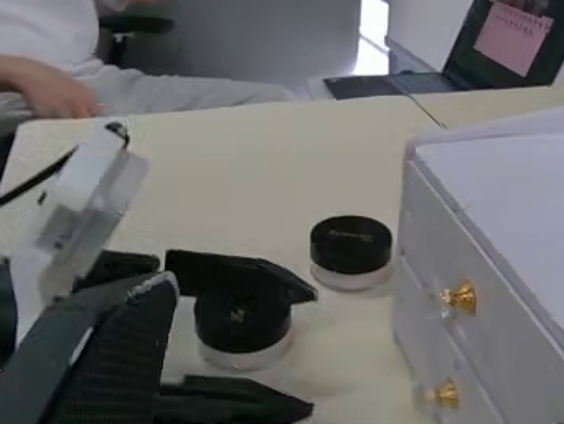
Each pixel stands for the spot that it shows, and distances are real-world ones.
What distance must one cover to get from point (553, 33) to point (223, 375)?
2.810 feet

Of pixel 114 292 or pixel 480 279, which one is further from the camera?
pixel 480 279

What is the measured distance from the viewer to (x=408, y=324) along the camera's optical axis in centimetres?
32.8

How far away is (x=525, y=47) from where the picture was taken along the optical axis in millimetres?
1031

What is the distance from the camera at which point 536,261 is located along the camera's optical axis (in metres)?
0.219

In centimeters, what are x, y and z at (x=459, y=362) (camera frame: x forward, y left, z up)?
(26.7, -7.5, -6.3)

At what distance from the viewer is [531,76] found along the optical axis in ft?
3.337

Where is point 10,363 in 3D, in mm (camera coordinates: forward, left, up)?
(71, 29, -16)

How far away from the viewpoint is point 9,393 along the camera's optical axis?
6.6 centimetres

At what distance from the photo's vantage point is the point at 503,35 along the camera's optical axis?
108.4 centimetres

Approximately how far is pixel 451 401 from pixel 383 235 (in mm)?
154

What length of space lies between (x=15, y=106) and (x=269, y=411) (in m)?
0.835

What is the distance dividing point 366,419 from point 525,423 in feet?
0.359

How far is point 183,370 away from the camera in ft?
1.129

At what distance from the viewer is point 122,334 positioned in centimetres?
8.0

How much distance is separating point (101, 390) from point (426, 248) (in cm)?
22.9

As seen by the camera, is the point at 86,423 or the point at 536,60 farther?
the point at 536,60

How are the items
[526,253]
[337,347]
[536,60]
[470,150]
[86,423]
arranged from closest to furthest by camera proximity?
[86,423] < [526,253] < [470,150] < [337,347] < [536,60]

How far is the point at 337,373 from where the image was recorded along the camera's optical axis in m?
0.341

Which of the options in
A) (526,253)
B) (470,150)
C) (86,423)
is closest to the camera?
(86,423)

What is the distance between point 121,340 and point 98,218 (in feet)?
0.554

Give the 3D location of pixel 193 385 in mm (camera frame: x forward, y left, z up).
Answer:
(288, 39, -76)

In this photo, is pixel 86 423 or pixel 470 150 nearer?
pixel 86 423
